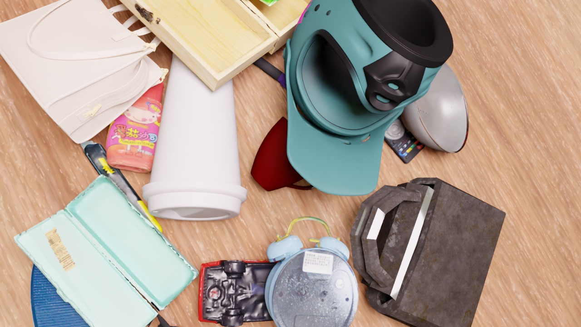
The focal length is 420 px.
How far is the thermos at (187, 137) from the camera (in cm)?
55.6
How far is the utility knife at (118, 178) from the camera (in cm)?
57.5
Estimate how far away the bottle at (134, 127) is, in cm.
57.4
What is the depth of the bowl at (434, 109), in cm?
62.9
